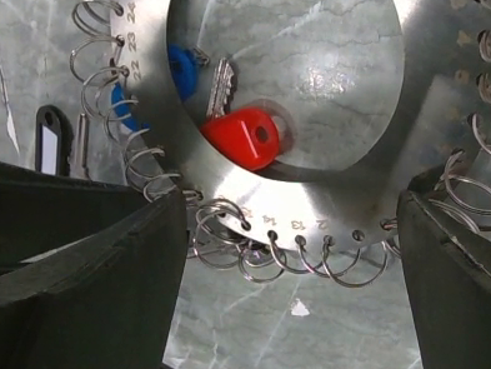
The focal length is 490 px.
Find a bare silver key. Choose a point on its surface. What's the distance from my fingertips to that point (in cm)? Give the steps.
Where the fingertips would meet: pixel (290, 202), depth: about 14.9 cm
Bare silver key: pixel (225, 78), depth: about 17.9 cm
Forward = object depth - fingertip depth = 17.9 - 14.9 = 3.0 cm
Right of the fingertips: about -2.5 cm
Down from the fingertips: about -4.1 cm
Distance = sqrt(forward^2 + right^2 + down^2) = sqrt(3.0^2 + (-2.5)^2 + (-4.1)^2) = 5.7 cm
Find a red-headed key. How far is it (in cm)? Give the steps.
Pixel: (244, 134)
Edge pixels: (226, 115), (272, 161)
Apparent span = sqrt((272 - 226)^2 + (161 - 115)^2) = 65 px
Actual span: about 2.3 cm
Distance from the camera = focal length * actual span / apparent span = 490 * 2.3 / 65 = 17.3 cm
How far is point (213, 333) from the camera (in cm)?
23.4
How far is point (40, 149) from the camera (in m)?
0.245
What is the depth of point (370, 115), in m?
0.157
